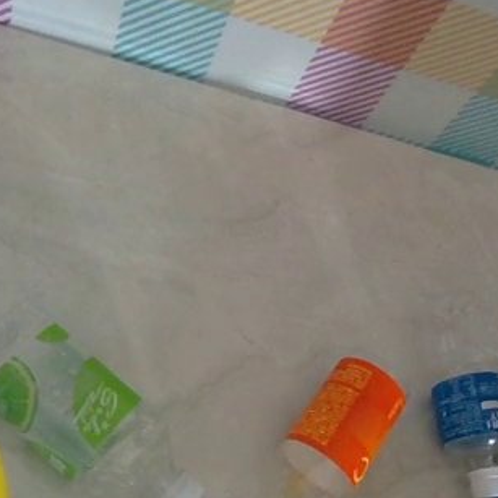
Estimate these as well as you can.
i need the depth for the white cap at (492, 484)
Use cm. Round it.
47cm.
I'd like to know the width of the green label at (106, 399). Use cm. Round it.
3cm.
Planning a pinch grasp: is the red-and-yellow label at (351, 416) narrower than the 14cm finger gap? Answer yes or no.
Yes.
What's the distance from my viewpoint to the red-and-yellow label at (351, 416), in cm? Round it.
43cm.
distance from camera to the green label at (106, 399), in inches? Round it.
15in.
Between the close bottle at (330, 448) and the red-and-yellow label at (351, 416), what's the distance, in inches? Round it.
1in.
